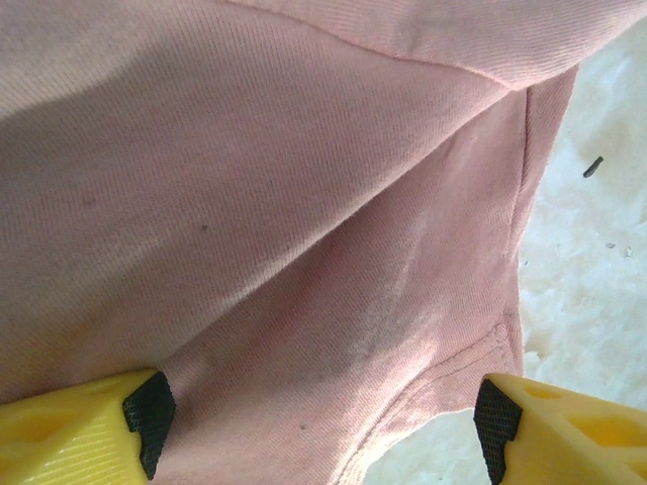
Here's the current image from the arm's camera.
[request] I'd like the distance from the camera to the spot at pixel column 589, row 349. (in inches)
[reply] Close to 7.1 inches.
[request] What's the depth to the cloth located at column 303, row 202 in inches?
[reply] I'd estimate 3.5 inches.
